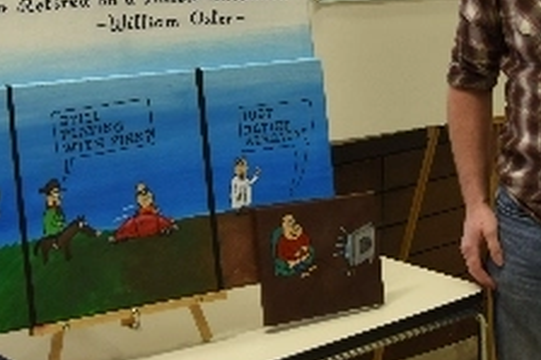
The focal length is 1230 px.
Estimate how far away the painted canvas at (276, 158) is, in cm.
194.3
